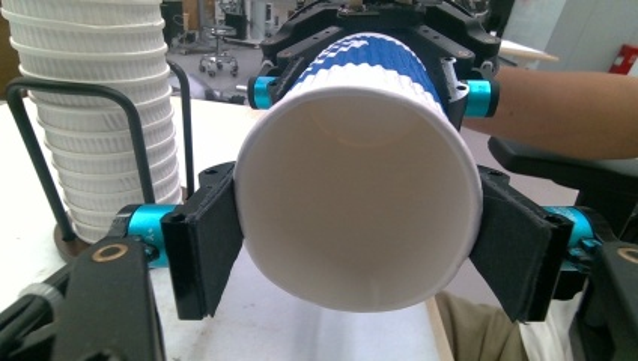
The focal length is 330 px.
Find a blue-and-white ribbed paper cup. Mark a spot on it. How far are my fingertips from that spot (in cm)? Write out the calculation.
Where the fingertips would meet: pixel (346, 201), depth ≈ 11.4 cm
Blue-and-white ribbed paper cup: pixel (342, 247), depth ≈ 9.7 cm
Forward = object depth - fingertip depth = 9.7 - 11.4 = -1.7 cm
Right of the fingertips ≈ -0.3 cm
Down from the fingertips ≈ 1.2 cm
Total distance = sqrt(forward^2 + right^2 + down^2) = sqrt((-1.7)^2 + (-0.3)^2 + 1.2^2) = 2.1 cm
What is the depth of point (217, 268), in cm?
8.0
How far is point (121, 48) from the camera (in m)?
0.178
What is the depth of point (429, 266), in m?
0.089
